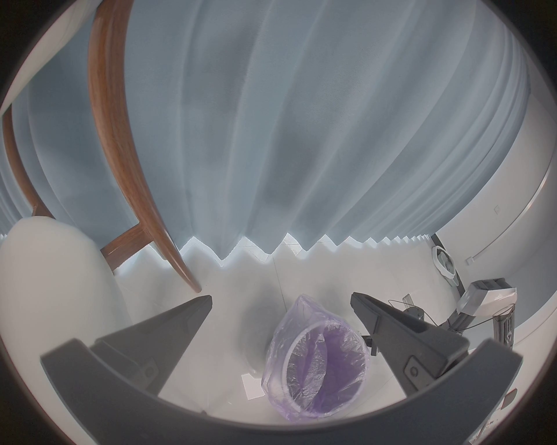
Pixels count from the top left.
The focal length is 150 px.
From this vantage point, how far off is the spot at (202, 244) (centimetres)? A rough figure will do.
Around 57 centimetres.

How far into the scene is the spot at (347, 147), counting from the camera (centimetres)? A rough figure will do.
The camera is 37 centimetres from the spot at (347, 147).

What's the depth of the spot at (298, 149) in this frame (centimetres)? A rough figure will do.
30 centimetres from the camera.

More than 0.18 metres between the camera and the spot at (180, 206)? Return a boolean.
True

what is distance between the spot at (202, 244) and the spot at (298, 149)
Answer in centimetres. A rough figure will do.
Best guess: 51 centimetres.

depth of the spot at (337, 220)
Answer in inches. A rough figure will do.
The camera is 20 inches from the spot at (337, 220).

